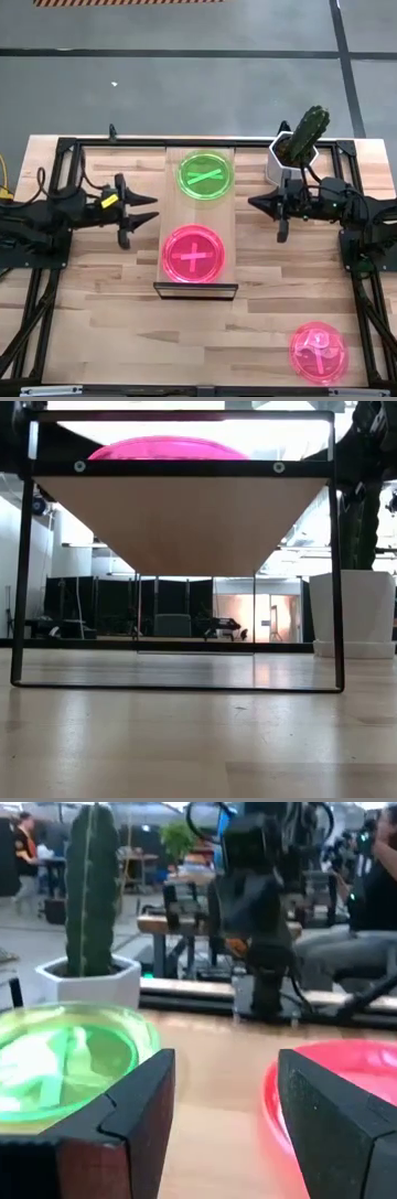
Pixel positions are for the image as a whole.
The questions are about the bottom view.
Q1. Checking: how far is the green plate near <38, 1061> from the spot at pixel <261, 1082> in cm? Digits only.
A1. 17.1

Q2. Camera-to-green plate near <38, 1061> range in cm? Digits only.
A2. 27.6

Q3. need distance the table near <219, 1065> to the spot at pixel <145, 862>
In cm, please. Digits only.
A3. 560.9

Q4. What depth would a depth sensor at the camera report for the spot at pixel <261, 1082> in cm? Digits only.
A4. 25.9

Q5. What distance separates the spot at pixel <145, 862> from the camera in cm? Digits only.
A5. 540.2

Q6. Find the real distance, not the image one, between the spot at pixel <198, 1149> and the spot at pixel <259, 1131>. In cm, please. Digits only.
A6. 4.0

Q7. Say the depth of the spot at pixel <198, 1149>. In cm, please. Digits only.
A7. 20.0

